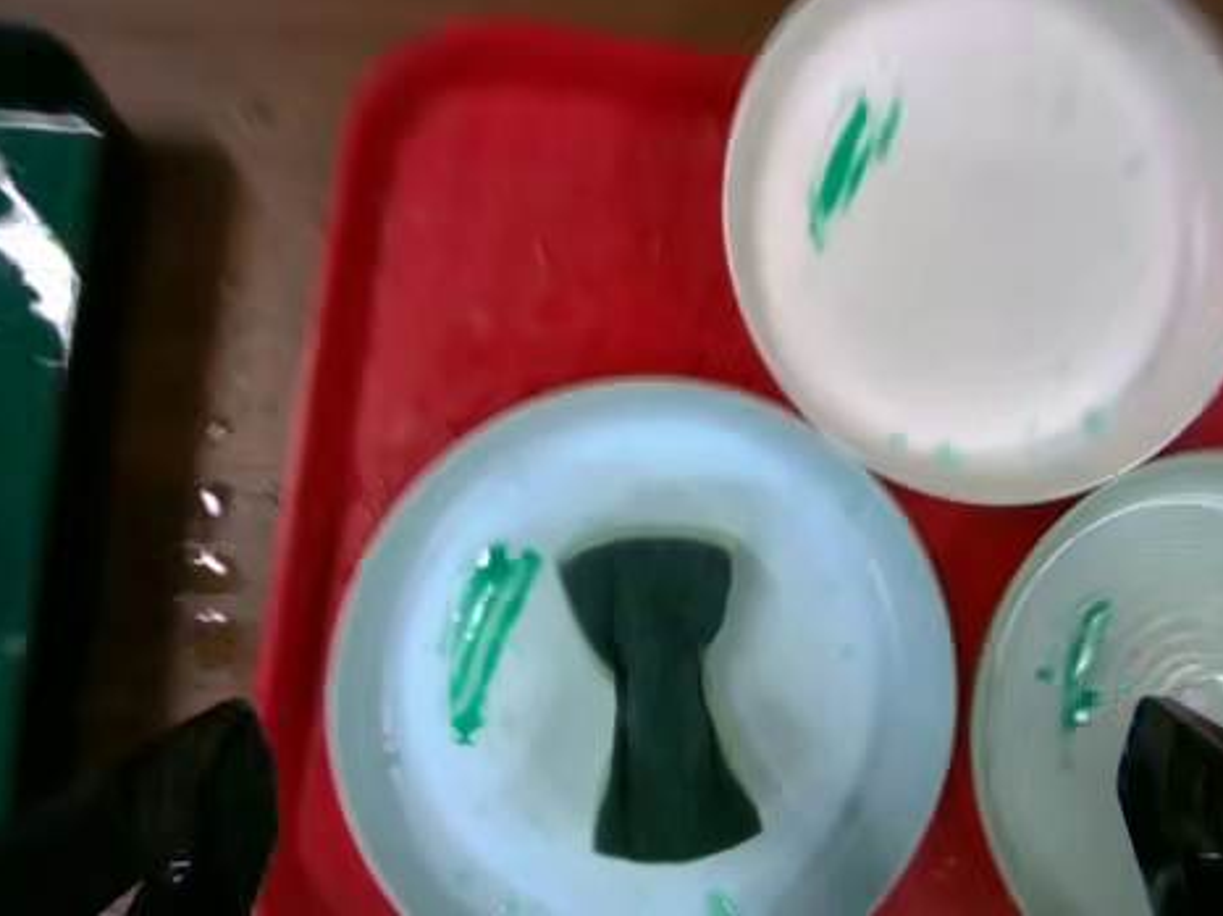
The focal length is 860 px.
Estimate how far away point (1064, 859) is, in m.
0.278
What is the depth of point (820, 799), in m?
0.274
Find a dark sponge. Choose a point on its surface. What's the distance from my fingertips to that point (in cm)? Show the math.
Where the fingertips would meet: at (690, 747), depth ≈ 9.5 cm
Dark sponge: at (660, 694), depth ≈ 24.1 cm
Ahead = object depth - fingertip depth = 24.1 - 9.5 = 14.6 cm
Right of the fingertips ≈ -1.0 cm
Down from the fingertips ≈ 3.6 cm
Straight-line distance = sqrt(ahead^2 + right^2 + down^2) = sqrt(14.6^2 + (-1.0)^2 + 3.6^2) = 15.1 cm
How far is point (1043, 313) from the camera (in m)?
0.298
